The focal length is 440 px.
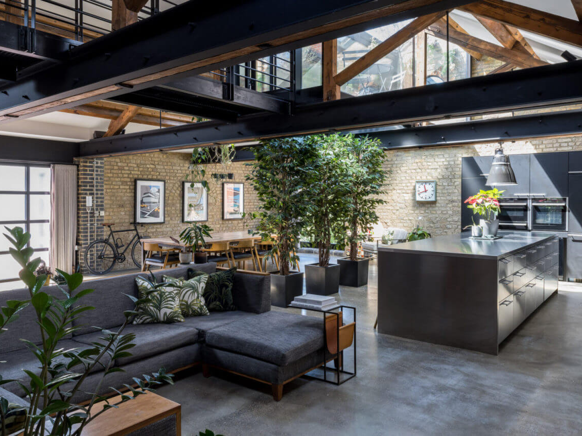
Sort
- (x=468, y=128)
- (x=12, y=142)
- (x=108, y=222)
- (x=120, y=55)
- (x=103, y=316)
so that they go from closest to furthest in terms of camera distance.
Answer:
1. (x=120, y=55)
2. (x=103, y=316)
3. (x=468, y=128)
4. (x=12, y=142)
5. (x=108, y=222)

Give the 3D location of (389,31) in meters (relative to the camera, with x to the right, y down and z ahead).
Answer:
(1.22, -2.33, 5.54)

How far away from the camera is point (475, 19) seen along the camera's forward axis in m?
6.40

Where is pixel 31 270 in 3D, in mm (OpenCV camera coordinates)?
(-595, 121, 1008)

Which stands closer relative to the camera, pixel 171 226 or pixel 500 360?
pixel 500 360

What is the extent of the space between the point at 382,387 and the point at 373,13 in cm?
284

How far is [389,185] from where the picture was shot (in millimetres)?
10303

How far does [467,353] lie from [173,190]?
854 cm

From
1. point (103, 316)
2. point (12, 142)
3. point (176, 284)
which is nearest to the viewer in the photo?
point (176, 284)

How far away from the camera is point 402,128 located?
24.6 ft

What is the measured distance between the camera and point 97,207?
9537 mm

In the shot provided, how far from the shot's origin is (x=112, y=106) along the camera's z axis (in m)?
7.73

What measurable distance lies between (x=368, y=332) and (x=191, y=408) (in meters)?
2.56

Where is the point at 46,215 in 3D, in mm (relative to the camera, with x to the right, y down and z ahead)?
(-5027, -47, 9039)

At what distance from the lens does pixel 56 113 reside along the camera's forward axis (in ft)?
25.1

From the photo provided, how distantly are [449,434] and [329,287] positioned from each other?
4.31 metres

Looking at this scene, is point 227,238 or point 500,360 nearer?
point 500,360

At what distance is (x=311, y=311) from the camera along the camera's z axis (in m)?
6.22

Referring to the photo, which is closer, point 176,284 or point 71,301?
point 71,301

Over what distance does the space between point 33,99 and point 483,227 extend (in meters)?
5.59

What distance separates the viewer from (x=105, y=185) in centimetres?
979

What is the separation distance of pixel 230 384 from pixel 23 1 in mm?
5366

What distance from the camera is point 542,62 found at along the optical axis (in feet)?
22.3
